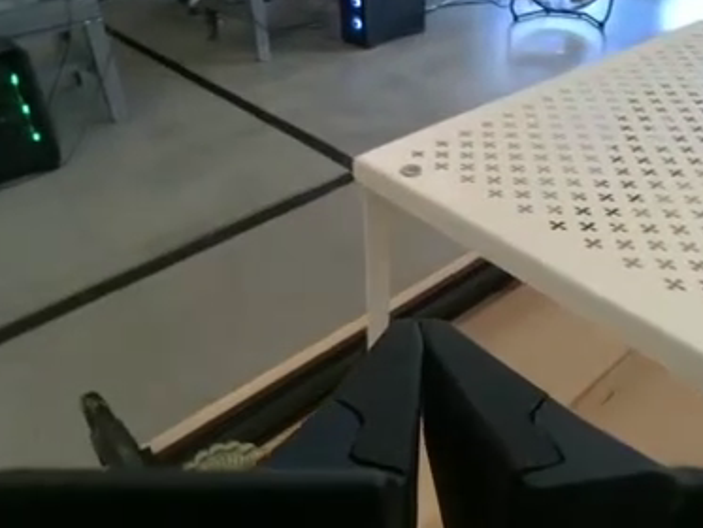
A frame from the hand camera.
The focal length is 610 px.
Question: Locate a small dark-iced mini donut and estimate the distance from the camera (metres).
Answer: Not visible.

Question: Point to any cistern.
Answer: Not in view.

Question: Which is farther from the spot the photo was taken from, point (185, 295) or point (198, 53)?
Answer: Point (198, 53).

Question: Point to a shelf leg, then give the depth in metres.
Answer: (376, 268), 0.34 m

